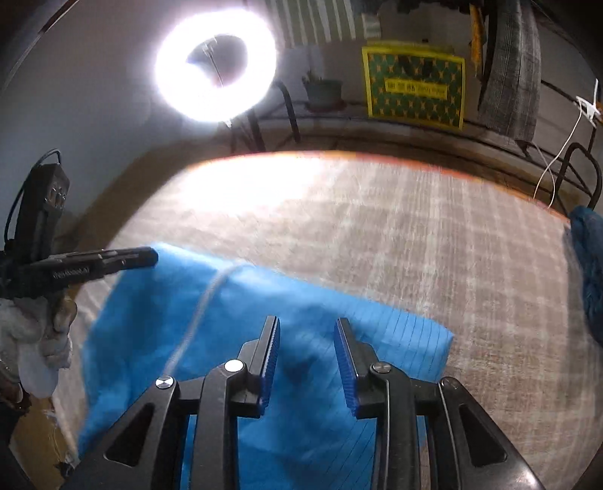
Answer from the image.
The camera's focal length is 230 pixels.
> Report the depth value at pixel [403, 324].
0.148 meters from the camera.
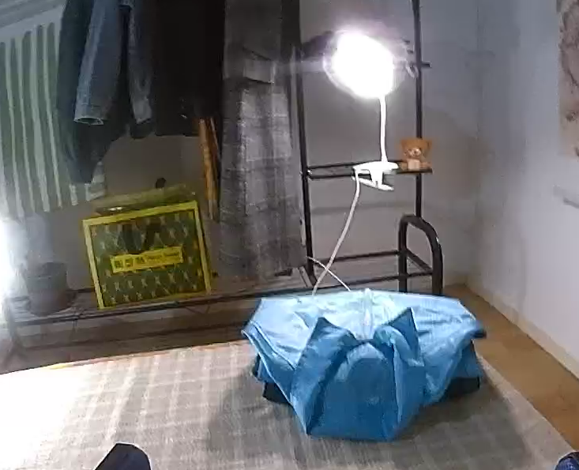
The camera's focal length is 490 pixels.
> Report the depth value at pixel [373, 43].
1.072 meters from the camera.
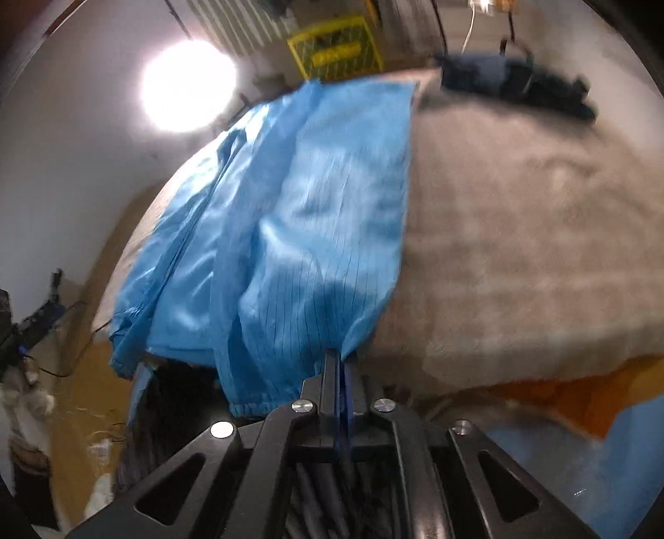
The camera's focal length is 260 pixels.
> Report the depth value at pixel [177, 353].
0.205 meters from the camera.
